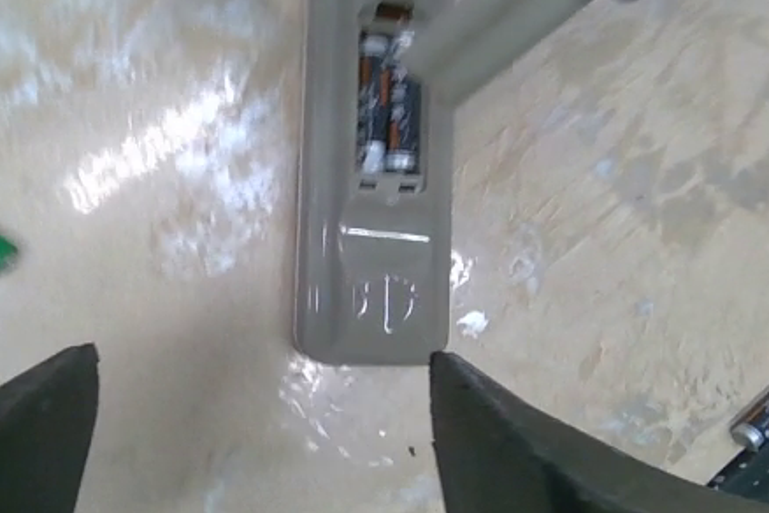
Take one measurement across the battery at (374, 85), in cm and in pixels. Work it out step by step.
Actual span ≈ 4.3 cm
Endpoints: (374, 34), (374, 173)
Apparent span = 173 − 34 = 139 px
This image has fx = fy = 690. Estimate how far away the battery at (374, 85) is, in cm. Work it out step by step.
Depth = focal length × actual span ÷ apparent span = 690 × 4.3 ÷ 139 = 21.3 cm
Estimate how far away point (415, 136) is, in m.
0.215
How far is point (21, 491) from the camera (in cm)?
10.7
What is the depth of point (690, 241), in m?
0.260
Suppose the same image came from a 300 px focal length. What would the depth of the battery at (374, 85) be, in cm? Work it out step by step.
Depth = focal length × actual span ÷ apparent span = 300 × 4.3 ÷ 139 = 9.3 cm
